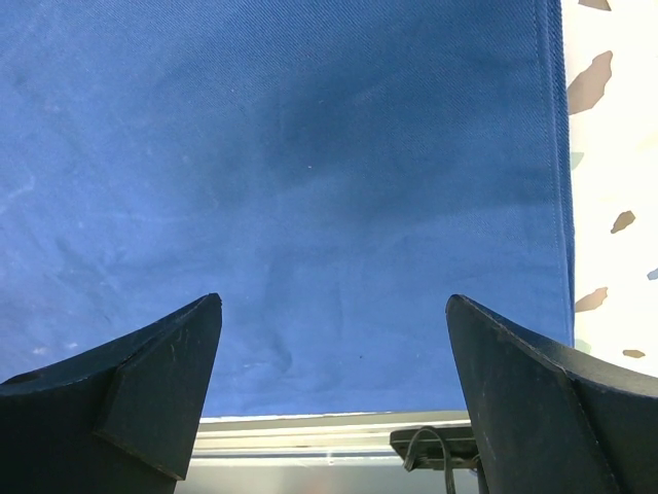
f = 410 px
If you stretched a string from point (40, 382) straight to point (324, 325), how long would it be in cm? A rough figure will do. Say it as you would aloud.
Nineteen centimetres.
What's the as-the-crow-flies distance from point (254, 207) to point (526, 449) in cm? A rough figure will do. Say it as you would aloud.
Fourteen centimetres.
quick check: point (254, 207) or point (565, 467) closer to cam?
Point (565, 467).
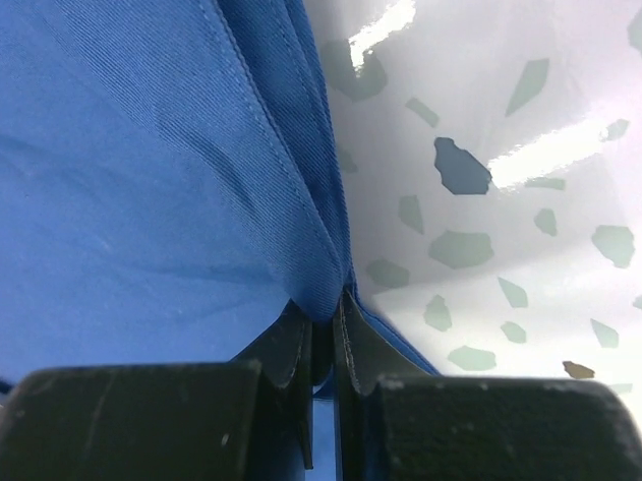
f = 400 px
If you stretched a string from point (212, 122) straight to point (203, 303), how long would it be in cm? A rough figure will do. Say it as you would aloud.
Nine centimetres.
What's the as-the-crow-flies distance from point (316, 85) to point (148, 297) in cm? A rough figure will do. Say it as you would aloud.
Twelve centimetres.
quick check: point (256, 140) or point (203, 303) closer to cam?
Point (256, 140).
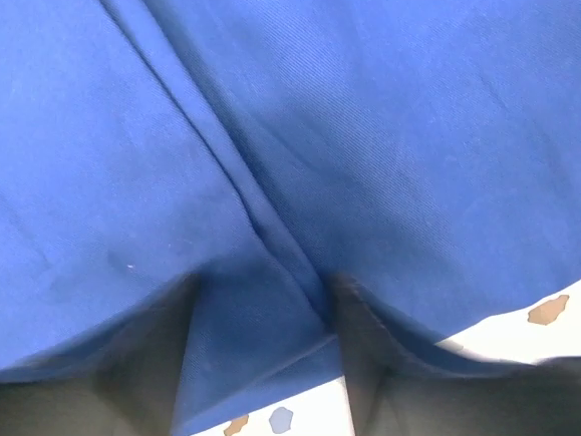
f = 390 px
If you stretched a string from point (453, 263) straight to point (124, 188), how long would it be in cm? A rough figure will do. Say it as you would aloud.
Thirteen centimetres.
What's the as-the-crow-flies distance from point (16, 211) to point (85, 385) in cm? A rough figure will do. Say it as you would aloud.
Thirteen centimetres.
quick check: point (453, 263) or point (85, 385) closer to cam?
Point (85, 385).
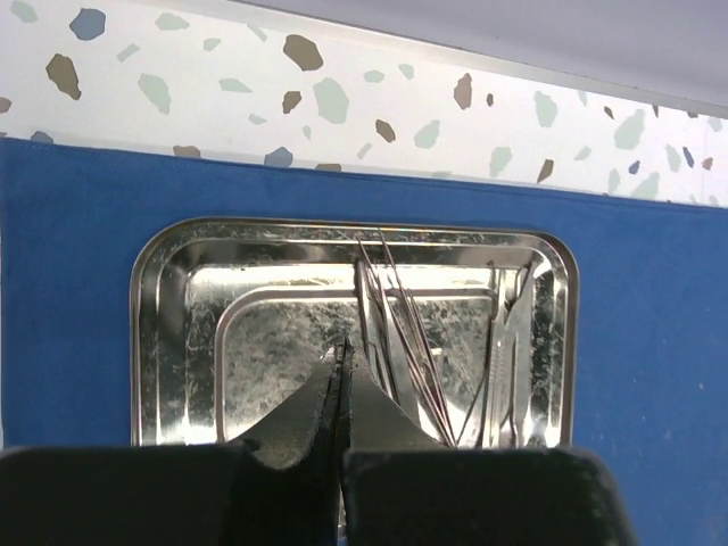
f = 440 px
If you stretched a string from point (364, 319) straight to point (425, 24), how long would it be in cm? A rough figure will do. Say it as you would aloud.
Seventeen centimetres.
What's the as-the-crow-flies distance from point (143, 283) to point (377, 167) in cm? A rough figure will do. Say it as you would aloud.
Thirteen centimetres.
